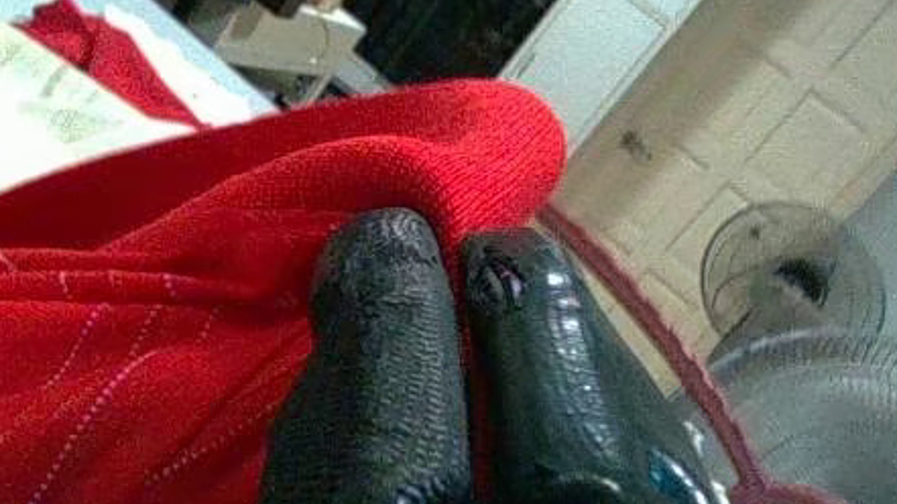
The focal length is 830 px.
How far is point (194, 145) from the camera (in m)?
0.14
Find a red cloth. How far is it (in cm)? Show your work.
Location: (84, 39)
Edge pixels: (37, 7), (189, 109)
Size in pixels = √((189 − 37)² + (109 − 7)²) = 183 px
True size ≈ 14.4 cm
Distance from the camera = focal length × true size ÷ size in pixels = 830 × 14.4 ÷ 183 = 65.3 cm
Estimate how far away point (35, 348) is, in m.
0.10
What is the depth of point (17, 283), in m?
0.11
